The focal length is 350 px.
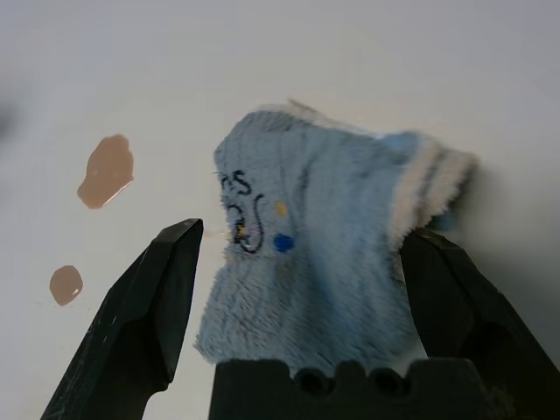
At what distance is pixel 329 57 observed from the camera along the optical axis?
226 millimetres

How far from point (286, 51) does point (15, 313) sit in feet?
0.913

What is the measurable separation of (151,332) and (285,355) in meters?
0.099

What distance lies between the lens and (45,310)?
24.5 cm

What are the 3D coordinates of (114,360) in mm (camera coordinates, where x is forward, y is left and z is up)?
(66, 31, -29)

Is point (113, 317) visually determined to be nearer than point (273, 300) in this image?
Yes

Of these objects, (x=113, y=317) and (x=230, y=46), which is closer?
(x=113, y=317)

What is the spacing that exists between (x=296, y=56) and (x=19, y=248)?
0.878 ft

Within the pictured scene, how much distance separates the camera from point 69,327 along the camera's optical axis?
0.230 metres

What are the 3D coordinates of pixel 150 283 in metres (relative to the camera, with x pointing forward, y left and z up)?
(0.082, 0.030, -0.018)

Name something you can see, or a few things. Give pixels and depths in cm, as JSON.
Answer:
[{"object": "rag", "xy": [324, 254], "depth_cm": 16.6}]

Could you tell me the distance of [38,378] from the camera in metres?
0.225

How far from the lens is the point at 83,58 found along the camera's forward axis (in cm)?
34.9

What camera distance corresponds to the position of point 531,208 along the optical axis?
15.3cm

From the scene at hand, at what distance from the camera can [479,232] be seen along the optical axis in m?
0.159

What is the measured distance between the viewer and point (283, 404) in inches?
2.19

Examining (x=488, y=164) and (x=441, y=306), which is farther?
(x=488, y=164)

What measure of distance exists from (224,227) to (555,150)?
6.82 inches
